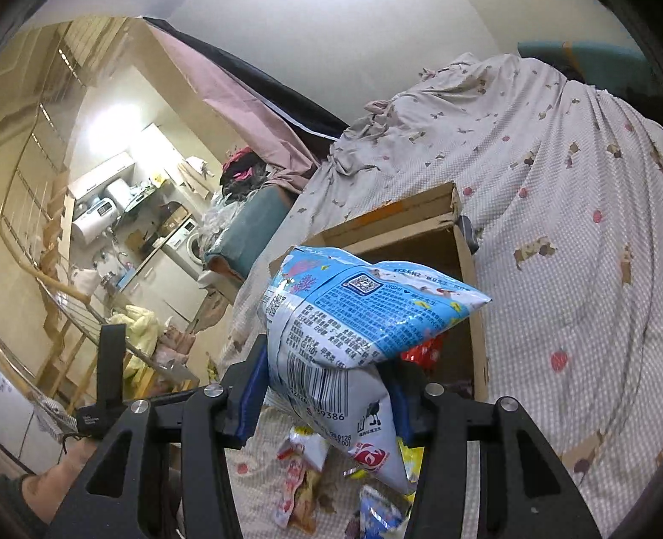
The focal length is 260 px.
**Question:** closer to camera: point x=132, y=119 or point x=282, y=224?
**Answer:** point x=282, y=224

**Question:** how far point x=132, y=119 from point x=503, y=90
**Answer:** 366.1 centimeters

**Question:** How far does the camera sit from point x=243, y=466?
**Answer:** 32.7 centimeters

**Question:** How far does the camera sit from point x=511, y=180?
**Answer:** 40.4 centimeters

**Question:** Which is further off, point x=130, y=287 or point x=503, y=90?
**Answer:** point x=130, y=287

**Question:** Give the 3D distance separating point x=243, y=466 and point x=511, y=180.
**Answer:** 71.0 centimeters

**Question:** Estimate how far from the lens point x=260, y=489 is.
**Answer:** 28.0 centimeters

